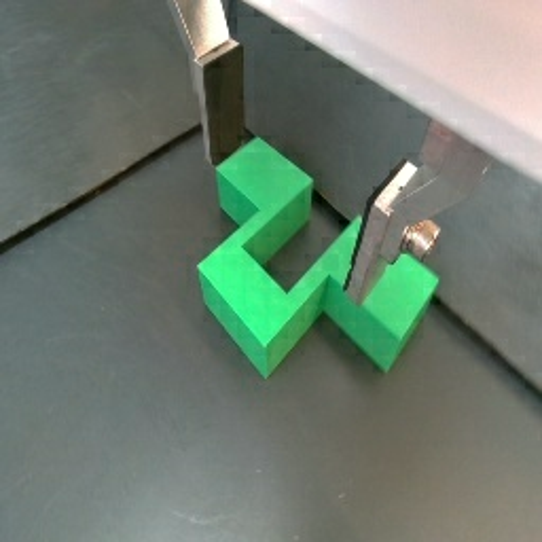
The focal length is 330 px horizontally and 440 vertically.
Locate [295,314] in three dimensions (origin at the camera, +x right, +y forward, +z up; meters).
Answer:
(0.018, 0.191, -0.018)

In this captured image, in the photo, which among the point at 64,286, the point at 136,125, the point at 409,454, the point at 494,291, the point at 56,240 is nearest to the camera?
the point at 409,454

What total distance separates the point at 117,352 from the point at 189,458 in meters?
0.073

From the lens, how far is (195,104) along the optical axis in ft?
1.056

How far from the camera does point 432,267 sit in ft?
0.729

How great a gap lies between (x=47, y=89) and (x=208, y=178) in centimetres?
13.6

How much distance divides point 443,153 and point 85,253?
9.81 inches

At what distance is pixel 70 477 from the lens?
0.176m

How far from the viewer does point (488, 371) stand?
0.202 m

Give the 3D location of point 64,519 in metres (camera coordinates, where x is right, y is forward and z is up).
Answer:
(-0.102, 0.167, -0.094)

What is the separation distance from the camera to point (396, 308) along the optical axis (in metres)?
0.190

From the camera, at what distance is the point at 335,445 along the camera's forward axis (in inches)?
7.18

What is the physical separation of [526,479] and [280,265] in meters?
0.168

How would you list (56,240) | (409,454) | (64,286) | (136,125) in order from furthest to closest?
(136,125) → (56,240) → (64,286) → (409,454)

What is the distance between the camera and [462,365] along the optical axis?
0.672 ft

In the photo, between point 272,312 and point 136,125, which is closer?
point 272,312

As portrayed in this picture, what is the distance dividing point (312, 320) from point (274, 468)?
73 mm

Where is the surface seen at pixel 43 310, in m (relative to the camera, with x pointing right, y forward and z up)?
(-0.154, 0.229, -0.019)

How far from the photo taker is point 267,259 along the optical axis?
0.247 meters

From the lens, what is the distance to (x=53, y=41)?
0.263m

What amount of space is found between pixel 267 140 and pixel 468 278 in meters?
0.184

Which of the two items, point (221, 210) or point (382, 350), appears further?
point (221, 210)

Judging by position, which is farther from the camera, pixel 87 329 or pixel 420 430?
pixel 87 329
